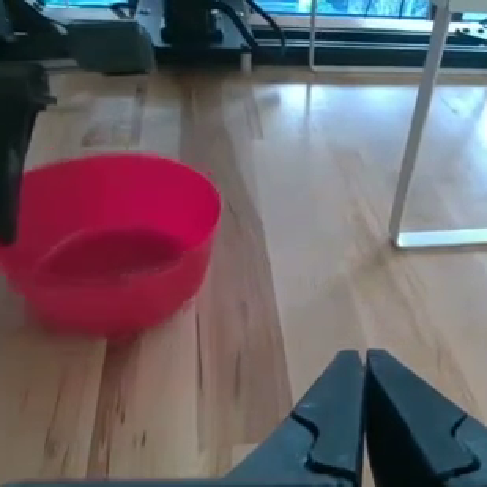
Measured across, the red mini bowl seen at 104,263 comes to 11 cm.
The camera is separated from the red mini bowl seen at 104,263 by 30 cm.
